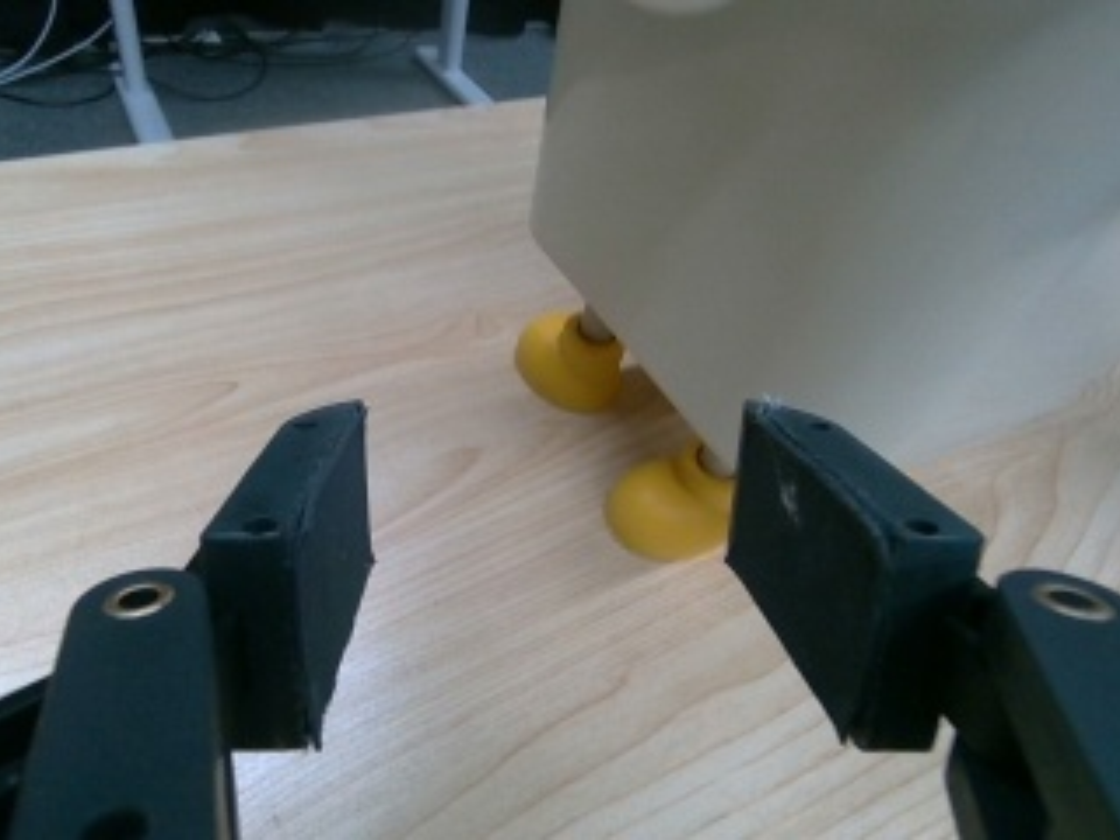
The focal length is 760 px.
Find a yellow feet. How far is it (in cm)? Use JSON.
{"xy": [670, 505], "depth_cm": 25.0}
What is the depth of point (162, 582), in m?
0.070
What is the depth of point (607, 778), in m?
0.204
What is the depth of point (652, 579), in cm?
24.9
